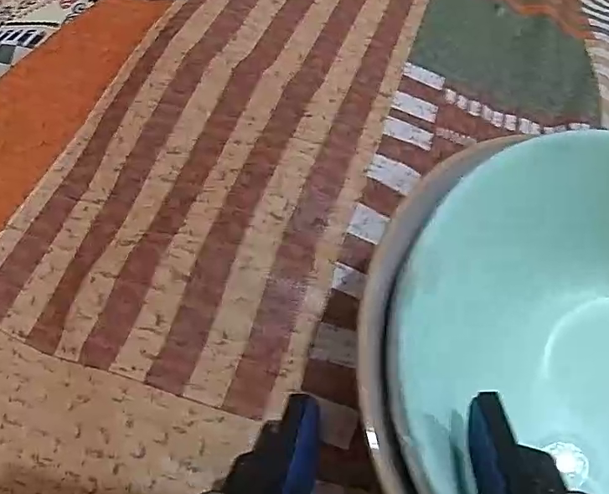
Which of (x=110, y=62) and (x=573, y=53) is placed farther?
(x=573, y=53)

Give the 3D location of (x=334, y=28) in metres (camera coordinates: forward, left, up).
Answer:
(0.235, -0.011, 0.107)

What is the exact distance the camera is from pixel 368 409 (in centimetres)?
10.2

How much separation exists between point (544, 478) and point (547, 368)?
0.235ft

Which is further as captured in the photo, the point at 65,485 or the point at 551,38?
the point at 551,38

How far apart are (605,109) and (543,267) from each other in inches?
5.89

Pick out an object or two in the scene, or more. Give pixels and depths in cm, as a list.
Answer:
- patchwork bedspread (196, 139): 19.3 cm

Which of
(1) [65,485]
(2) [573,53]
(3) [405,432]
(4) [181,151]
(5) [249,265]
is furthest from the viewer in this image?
(2) [573,53]

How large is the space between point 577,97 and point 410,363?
20.6 centimetres

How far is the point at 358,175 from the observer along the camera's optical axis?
0.19 meters

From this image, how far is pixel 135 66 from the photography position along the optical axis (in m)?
0.21

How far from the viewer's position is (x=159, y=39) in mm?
220

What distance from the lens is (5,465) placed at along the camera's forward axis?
0.12 metres

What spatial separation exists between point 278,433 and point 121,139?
141 mm

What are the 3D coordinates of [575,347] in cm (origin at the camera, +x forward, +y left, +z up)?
(14.4, -8.4, -3.2)

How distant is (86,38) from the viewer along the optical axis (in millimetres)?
227

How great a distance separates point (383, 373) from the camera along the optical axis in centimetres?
10.6

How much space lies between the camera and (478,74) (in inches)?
9.34
